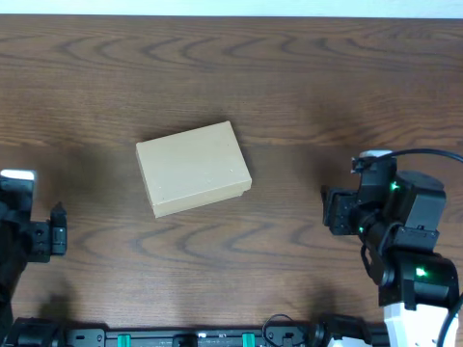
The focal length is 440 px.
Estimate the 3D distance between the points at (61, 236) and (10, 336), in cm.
19.7
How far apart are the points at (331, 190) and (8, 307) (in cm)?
47.8
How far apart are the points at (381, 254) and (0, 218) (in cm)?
44.0
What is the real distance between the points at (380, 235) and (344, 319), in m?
0.207
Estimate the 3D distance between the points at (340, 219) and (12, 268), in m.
0.466
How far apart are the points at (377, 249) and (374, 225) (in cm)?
6.3
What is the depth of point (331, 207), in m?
0.679
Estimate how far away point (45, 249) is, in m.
0.593
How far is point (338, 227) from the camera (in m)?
0.670
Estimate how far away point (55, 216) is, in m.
0.602
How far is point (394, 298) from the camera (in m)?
0.500
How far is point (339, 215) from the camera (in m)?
0.662
